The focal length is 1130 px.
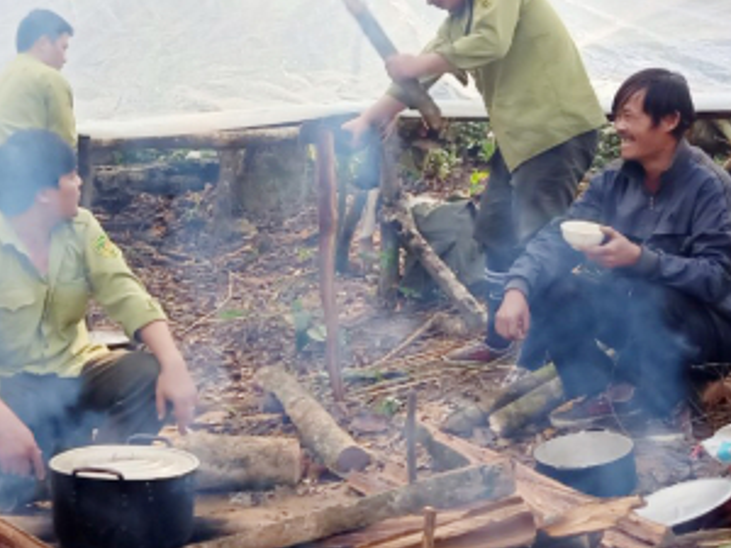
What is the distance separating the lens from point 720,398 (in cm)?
414

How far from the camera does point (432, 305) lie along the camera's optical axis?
593cm

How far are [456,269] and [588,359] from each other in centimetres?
182

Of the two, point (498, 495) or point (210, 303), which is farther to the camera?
point (210, 303)

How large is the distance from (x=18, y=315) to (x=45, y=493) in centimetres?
54

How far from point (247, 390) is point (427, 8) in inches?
71.4

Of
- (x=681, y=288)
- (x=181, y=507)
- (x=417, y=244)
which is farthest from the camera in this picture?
(x=417, y=244)

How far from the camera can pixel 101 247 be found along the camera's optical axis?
11.3ft

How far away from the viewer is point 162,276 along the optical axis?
696cm

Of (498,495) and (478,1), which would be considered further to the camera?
(478,1)

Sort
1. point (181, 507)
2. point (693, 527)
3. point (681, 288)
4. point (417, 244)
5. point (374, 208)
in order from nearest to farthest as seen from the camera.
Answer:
point (181, 507) < point (693, 527) < point (681, 288) < point (417, 244) < point (374, 208)

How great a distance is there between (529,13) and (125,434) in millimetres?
2317

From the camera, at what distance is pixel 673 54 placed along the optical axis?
5.10 meters

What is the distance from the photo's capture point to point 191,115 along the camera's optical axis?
4520 mm

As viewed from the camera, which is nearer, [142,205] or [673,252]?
[673,252]

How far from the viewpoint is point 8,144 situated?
3.24 m

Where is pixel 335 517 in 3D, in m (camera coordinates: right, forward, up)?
(-0.08, 2.90, -0.61)

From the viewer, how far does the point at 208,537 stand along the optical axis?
116 inches

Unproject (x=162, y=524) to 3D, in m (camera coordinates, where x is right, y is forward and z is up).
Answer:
(-0.48, 2.70, -0.59)

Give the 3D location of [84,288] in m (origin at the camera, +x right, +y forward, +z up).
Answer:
(-0.88, 3.47, -0.05)

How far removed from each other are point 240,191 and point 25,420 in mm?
4729

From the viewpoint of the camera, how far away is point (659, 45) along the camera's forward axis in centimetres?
511

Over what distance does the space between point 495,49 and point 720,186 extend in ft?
3.15
